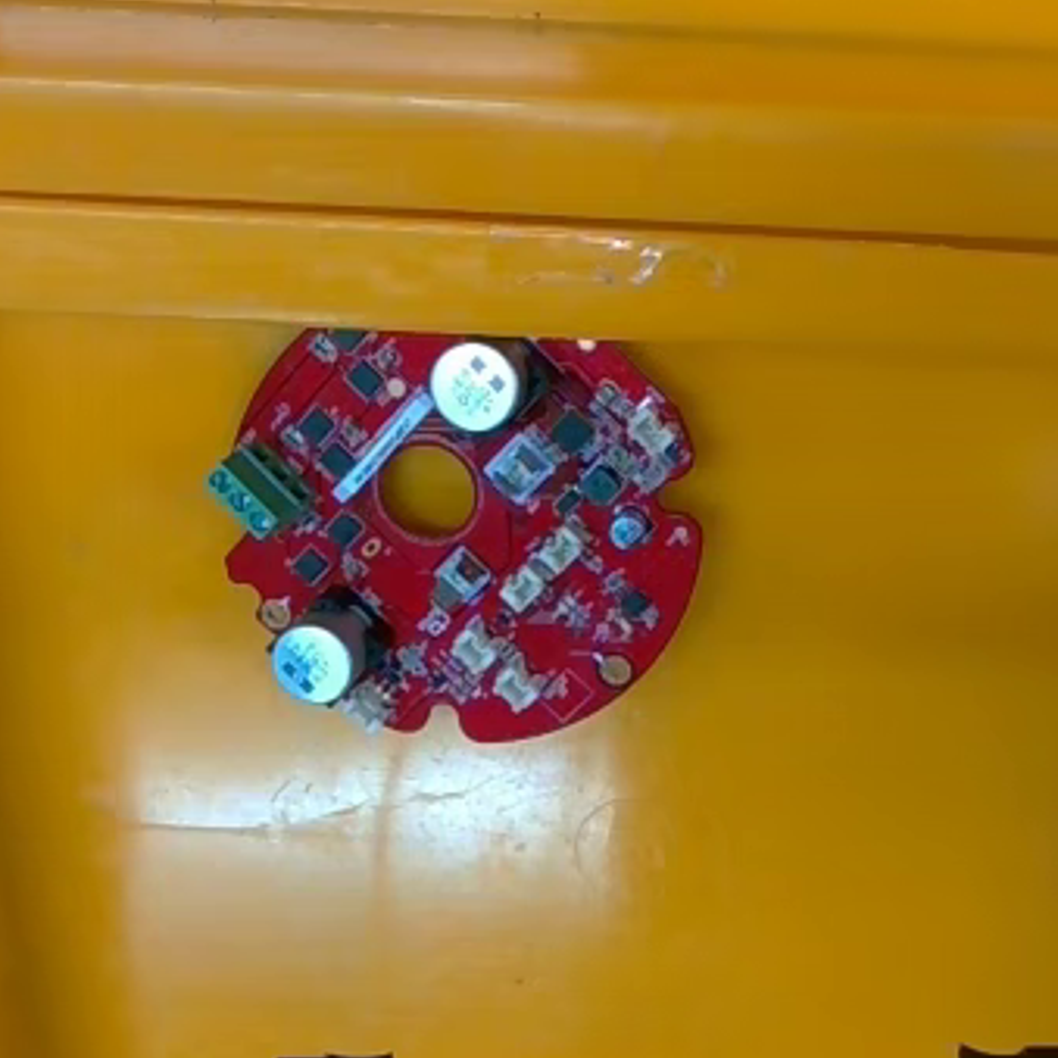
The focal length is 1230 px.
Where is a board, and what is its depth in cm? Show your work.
Pixel: (466, 532)
Edge pixels: (242, 528), (700, 550)
Apparent size = sqrt((700 - 242)**2 + (550 - 528)**2) = 459 px
Physical size ~ 8.5 cm
Depth = focal length * physical size / apparent size = 1230 * 8.5 / 459 = 22.8 cm
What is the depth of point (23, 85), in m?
0.152
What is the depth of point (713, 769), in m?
0.268
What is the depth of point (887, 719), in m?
0.264
